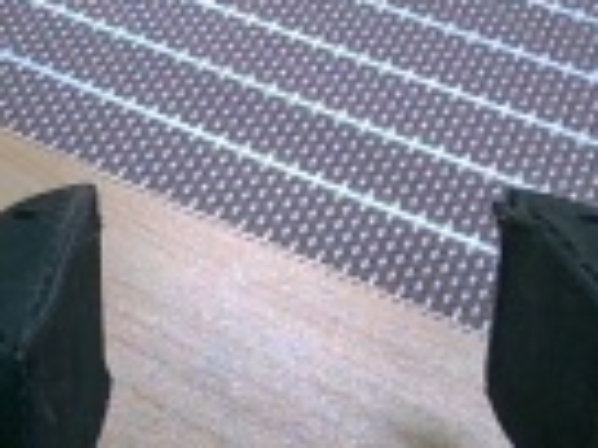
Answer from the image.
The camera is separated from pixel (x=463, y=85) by 151 millimetres.
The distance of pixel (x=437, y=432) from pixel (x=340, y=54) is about 65 millimetres.
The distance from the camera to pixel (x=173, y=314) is 126 millimetres.
